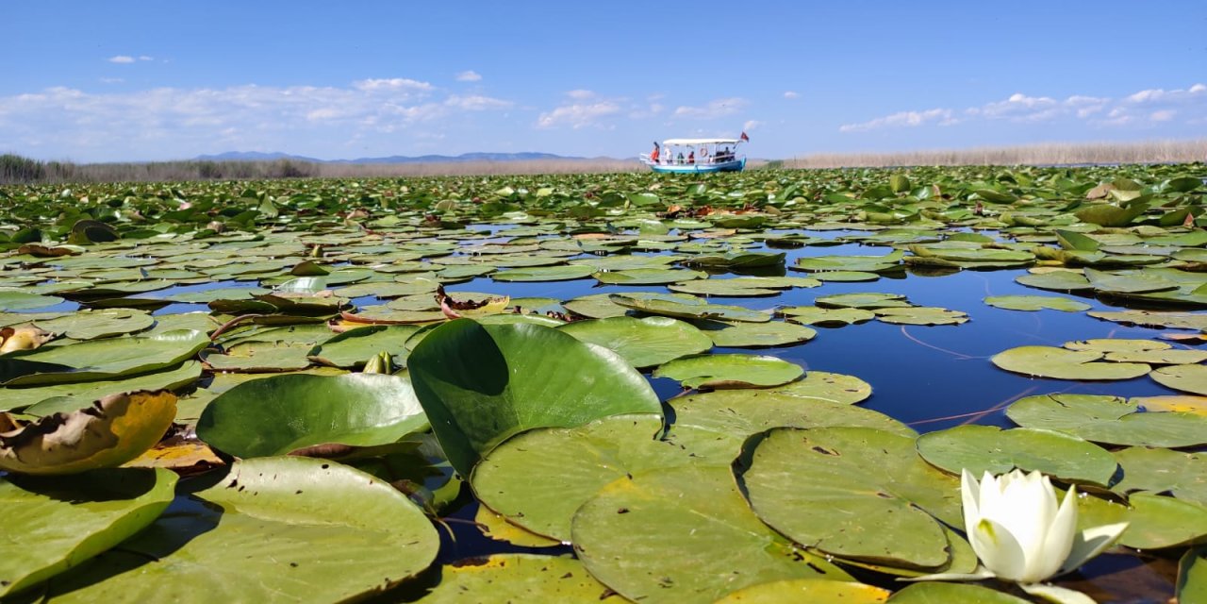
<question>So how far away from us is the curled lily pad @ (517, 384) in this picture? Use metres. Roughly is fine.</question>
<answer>~0.79 metres.</answer>
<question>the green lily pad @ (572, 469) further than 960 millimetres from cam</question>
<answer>Nope.</answer>
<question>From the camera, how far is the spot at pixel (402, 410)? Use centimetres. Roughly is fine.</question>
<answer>~78 centimetres.</answer>
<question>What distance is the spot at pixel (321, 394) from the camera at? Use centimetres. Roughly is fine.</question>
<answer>~78 centimetres.</answer>
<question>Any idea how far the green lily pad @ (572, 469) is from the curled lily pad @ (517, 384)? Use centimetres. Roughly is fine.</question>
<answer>~9 centimetres.</answer>
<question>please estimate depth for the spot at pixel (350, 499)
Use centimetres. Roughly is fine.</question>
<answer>~72 centimetres.</answer>
